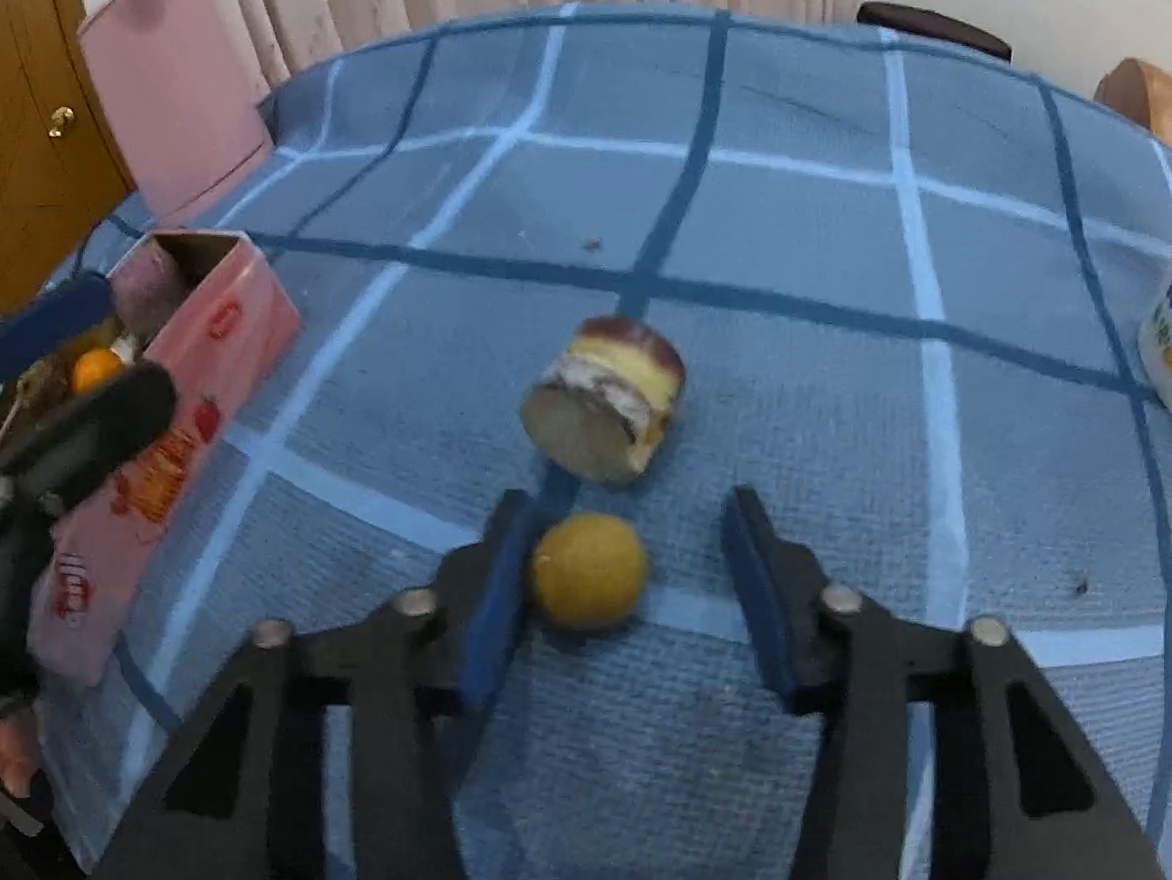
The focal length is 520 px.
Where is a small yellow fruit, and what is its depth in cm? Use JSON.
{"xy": [588, 580], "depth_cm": 9.9}
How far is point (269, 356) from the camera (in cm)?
17.4
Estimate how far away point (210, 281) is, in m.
0.140
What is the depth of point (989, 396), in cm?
13.4
